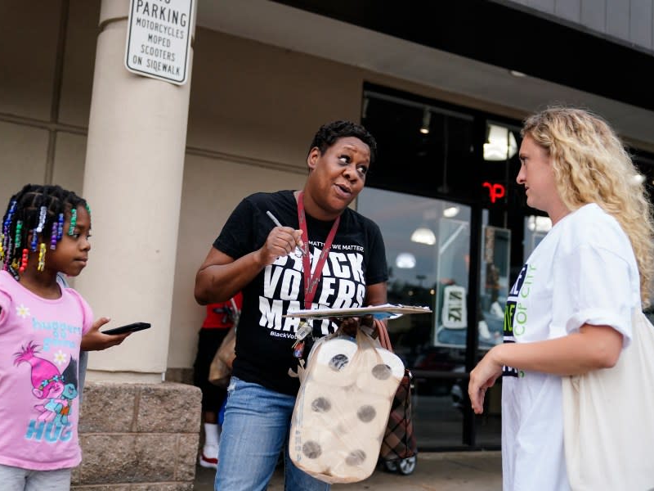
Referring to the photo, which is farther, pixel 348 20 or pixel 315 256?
pixel 348 20

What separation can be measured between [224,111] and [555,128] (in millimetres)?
4570

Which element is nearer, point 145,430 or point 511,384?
point 511,384

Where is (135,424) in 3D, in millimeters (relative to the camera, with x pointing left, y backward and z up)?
(1152, -4139, -1074)

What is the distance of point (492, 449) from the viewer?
7.57 metres

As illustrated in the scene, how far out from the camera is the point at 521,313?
78.4 inches

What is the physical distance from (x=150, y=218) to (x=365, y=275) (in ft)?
6.46

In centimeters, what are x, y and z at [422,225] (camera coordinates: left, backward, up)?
(-104, -752, 22)

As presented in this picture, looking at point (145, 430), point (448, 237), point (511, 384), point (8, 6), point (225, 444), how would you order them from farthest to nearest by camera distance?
point (448, 237), point (8, 6), point (145, 430), point (225, 444), point (511, 384)

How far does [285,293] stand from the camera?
2.50 m

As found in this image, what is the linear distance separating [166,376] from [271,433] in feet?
11.8

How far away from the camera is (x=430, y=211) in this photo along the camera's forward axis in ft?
24.8

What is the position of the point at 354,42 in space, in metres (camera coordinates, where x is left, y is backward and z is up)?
(-0.25, -6.33, 1.87)

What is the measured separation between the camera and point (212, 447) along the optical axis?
5660mm

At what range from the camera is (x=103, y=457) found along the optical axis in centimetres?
403

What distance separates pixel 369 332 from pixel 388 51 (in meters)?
4.69

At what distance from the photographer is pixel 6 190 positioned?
5.31 metres

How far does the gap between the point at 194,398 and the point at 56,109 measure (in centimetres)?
271

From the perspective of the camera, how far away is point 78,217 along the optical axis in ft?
8.14

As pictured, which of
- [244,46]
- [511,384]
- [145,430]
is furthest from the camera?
[244,46]

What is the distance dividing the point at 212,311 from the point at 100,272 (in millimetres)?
1705

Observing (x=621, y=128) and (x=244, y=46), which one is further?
(x=621, y=128)

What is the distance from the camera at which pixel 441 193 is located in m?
7.52
